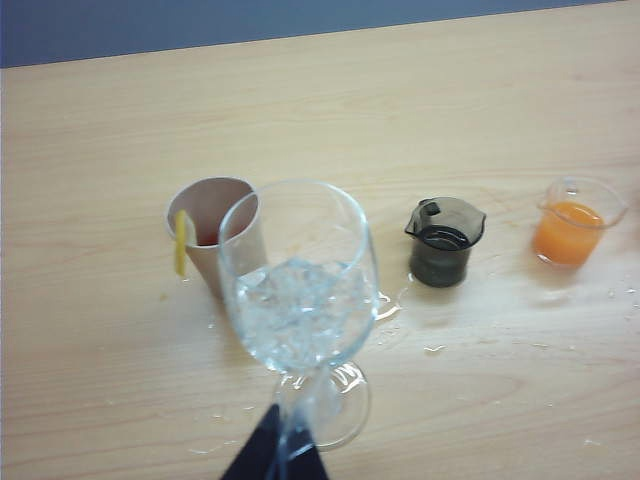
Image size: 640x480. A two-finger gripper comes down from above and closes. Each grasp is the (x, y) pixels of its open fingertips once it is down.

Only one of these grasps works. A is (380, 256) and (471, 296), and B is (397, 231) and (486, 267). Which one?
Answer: B

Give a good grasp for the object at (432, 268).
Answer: [[399, 229], [489, 257]]

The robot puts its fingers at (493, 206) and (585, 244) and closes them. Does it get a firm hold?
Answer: No

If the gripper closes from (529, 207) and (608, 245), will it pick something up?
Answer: Yes

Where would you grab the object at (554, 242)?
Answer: [[525, 209], [612, 244]]

